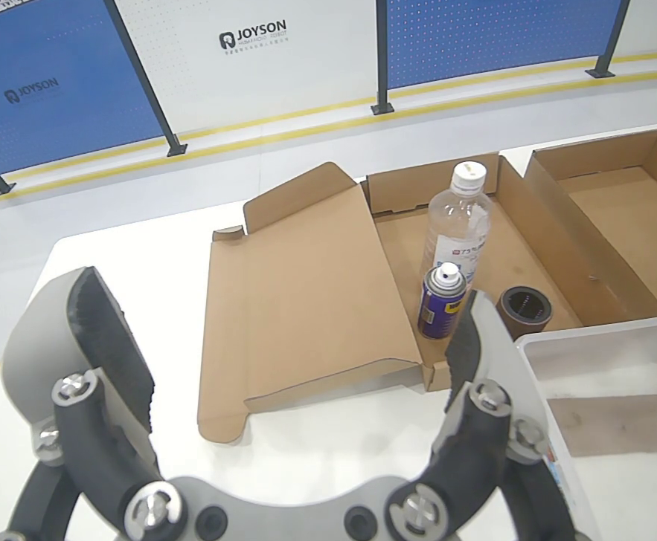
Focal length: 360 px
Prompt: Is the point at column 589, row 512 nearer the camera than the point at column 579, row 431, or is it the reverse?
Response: the point at column 589, row 512

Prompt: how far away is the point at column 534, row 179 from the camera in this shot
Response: about 0.57 metres

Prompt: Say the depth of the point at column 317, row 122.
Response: about 2.42 metres

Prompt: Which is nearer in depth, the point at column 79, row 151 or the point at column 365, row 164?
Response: the point at column 365, row 164

